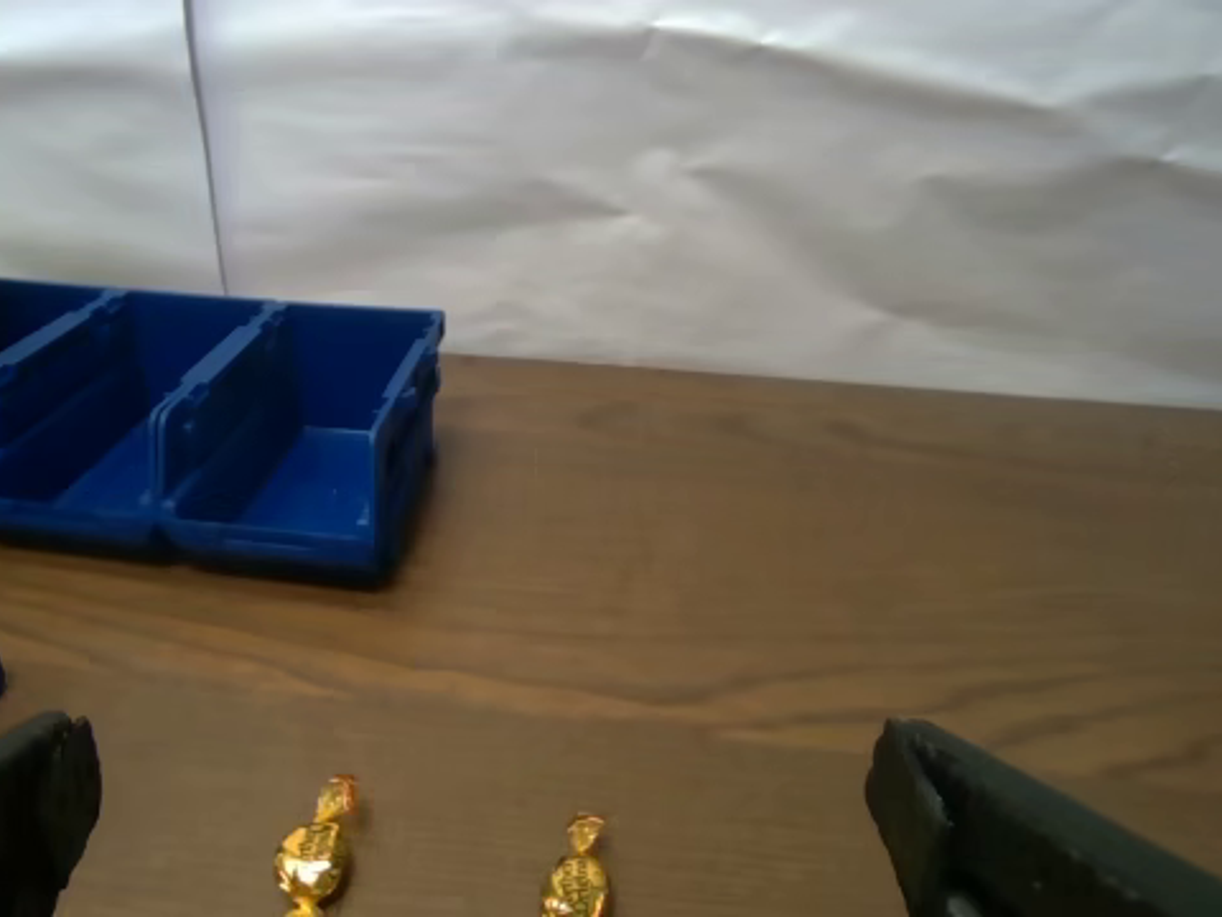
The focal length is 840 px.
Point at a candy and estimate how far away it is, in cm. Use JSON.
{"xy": [311, 857], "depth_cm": 25.8}
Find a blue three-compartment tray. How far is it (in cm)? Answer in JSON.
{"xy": [204, 424], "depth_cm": 39.0}
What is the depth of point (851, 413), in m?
0.554
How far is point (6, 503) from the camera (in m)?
0.377
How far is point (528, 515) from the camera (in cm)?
44.5
